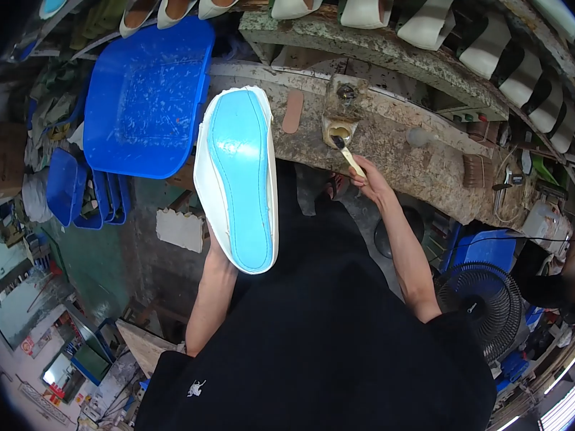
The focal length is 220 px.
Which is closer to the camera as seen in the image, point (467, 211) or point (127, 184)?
point (467, 211)

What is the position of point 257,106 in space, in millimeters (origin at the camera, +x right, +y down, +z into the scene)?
(-39, -139, 259)

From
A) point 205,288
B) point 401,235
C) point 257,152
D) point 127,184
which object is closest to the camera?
point 257,152

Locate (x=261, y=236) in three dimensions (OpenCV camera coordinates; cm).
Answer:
(-3.2, 2.5, 27.1)

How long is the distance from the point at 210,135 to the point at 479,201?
3.081ft

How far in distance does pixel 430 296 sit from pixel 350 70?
2.127 ft

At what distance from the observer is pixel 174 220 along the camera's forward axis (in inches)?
44.12

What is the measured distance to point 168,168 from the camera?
58.3 cm

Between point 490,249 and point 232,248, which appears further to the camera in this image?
point 490,249

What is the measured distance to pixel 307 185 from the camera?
1.379 metres

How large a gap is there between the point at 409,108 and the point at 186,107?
75.0cm

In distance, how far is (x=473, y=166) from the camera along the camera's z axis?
560 millimetres

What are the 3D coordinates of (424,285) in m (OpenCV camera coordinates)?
(0.281, 0.145, 0.377)

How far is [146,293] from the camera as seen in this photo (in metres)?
1.971

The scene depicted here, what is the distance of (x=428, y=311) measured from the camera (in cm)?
30.3

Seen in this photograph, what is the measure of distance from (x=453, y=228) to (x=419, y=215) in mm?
307

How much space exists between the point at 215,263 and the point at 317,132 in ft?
1.665

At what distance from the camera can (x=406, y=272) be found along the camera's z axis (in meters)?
0.422

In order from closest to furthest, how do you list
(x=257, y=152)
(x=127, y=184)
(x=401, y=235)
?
(x=257, y=152)
(x=401, y=235)
(x=127, y=184)

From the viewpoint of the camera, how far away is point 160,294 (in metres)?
1.747

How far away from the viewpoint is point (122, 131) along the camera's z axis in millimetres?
698

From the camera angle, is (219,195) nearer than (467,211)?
Yes

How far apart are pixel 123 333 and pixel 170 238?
105.8 cm
